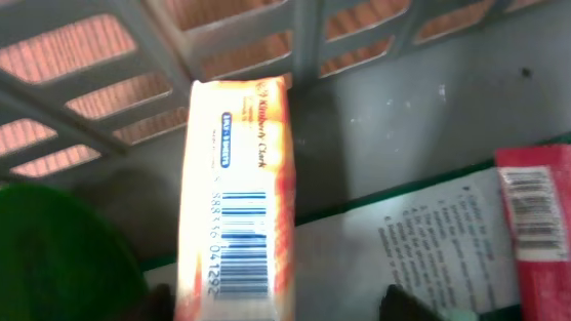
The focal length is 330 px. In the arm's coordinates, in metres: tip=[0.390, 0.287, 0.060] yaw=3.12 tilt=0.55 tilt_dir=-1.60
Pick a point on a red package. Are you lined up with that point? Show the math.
Red package: pixel (548, 193)
Spot straight below the gripper: (271, 302)
Error right in the image: about 0.097 m
Error up in the image: about 0.033 m
Image right, in the arm's axes = (cos(yaw), sin(yaw)) = (cos(3.12), sin(3.12)) = (-1.000, 0.022)
Image up, in the arm's axes = (-sin(yaw), cos(yaw)) = (-0.022, -1.000)
Move = error right * image right + error up * image up = 0.097 * (-1.000, 0.022) + 0.033 * (-0.022, -1.000) = (-0.098, -0.031) m
Goal = tip + move = (0.390, 0.287) + (-0.098, -0.031) = (0.292, 0.256) m
Length of the move = sqrt((-0.098)^2 + (-0.031)^2) = 0.103 m
Lined up (within 0.02 m)? 0.103 >= 0.02, so no
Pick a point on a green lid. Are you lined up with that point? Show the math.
Green lid: pixel (42, 276)
Spot straight below the gripper: (271, 302)
Error right in the image: about -0.058 m
Error up in the image: about 0.009 m
Image right, in the arm's axes = (cos(yaw), sin(yaw)) = (cos(3.12), sin(3.12)) = (-1.000, 0.022)
Image up, in the arm's axes = (-sin(yaw), cos(yaw)) = (-0.022, -1.000)
Move = error right * image right + error up * image up = -0.058 * (-1.000, 0.022) + 0.009 * (-0.022, -1.000) = (0.058, -0.010) m
Goal = tip + move = (0.390, 0.287) + (0.058, -0.010) = (0.448, 0.277) m
Length of the move = sqrt(0.058^2 + (-0.010)^2) = 0.059 m
Lined up (within 0.02 m)? 0.059 >= 0.02, so no
